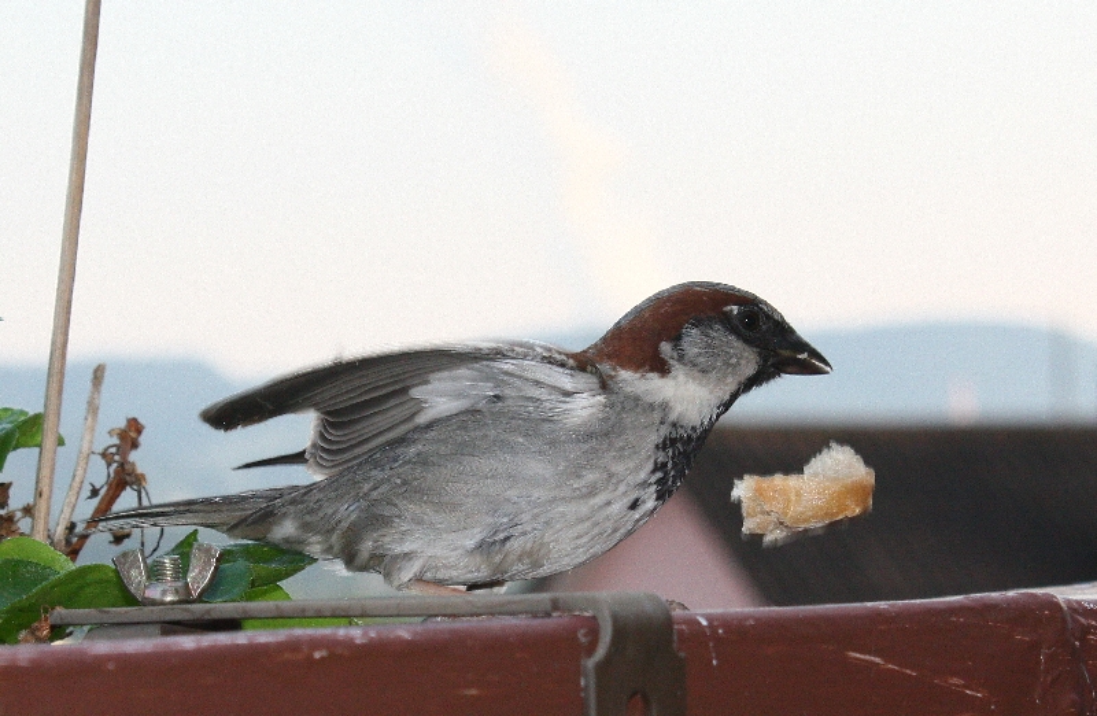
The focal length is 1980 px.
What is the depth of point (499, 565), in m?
0.408
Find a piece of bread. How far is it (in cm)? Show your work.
Position in the image: (805, 495)
Edges: (743, 516), (875, 473)
Span in the image = √((875 - 743)² + (516 - 473)²) = 139 px
Physical span ≈ 3.0 cm
Distance = focal length × physical span / span in the image = 1980 × 3.0 / 139 = 42.7 cm
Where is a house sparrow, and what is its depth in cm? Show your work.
Position in the image: (498, 442)
Edges: (103, 524), (822, 360)
Span in the image = √((822 - 103)² + (524 - 360)²) = 737 px
Physical span ≈ 15.4 cm
Distance = focal length × physical span / span in the image = 1980 × 15.4 / 737 = 41.4 cm
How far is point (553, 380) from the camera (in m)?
0.415
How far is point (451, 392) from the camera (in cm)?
41.4
